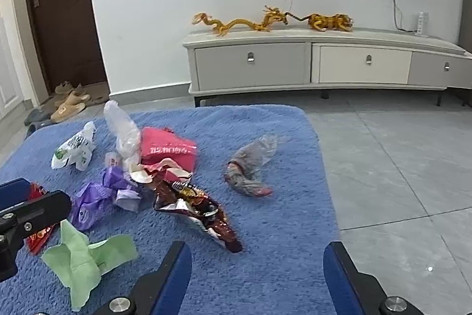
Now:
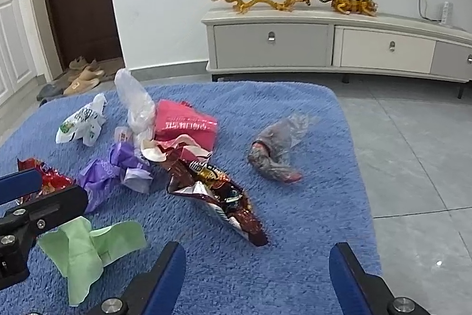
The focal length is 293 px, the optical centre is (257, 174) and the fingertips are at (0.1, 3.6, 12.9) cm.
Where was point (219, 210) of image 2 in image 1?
[199, 222]
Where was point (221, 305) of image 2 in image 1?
[203, 303]
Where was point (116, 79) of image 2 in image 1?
[104, 110]
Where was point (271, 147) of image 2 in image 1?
[244, 166]
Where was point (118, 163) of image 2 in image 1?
[110, 186]
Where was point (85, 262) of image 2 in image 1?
[85, 271]
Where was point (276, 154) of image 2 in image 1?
[249, 172]
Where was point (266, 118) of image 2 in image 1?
[241, 139]
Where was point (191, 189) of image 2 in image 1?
[174, 205]
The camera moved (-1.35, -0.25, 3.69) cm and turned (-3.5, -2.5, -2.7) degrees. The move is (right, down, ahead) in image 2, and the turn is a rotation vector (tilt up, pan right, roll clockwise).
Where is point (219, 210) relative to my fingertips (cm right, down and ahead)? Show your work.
In image 1: (199, 222)
Lens distortion: small
With the camera's turn undone = (199, 222) rotated by (3.5, 2.5, 2.7) degrees = (211, 201)
Parallax in y = 201 - 210 = -9 px, too small to triangulate
Depth ≈ 22.7 cm
Right of the camera = (x - centre x) × depth / focal length = (219 - 257) × 22.7 / 293 = -2.9 cm
Down from the camera = (y - centre y) × depth / focal length = (210 - 174) × 22.7 / 293 = 2.8 cm
Offset = (right, down, depth) - fingertips = (-2.9, 2.8, 22.7) - (0.1, 3.6, 12.9) = (-3.0, -0.8, 9.8) cm
Between the fingers? no
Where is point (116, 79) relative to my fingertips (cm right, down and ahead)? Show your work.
In image 1: (104, 110)
Lens distortion: too large to triangulate
Depth ≈ 26.9 cm
Right of the camera ≈ -14.8 cm
Down from the camera ≈ -9.9 cm
Offset = (right, down, depth) - fingertips = (-14.8, -9.9, 26.9) - (0.1, 3.6, 12.9) = (-14.9, -13.5, 14.0) cm
Between the fingers? no
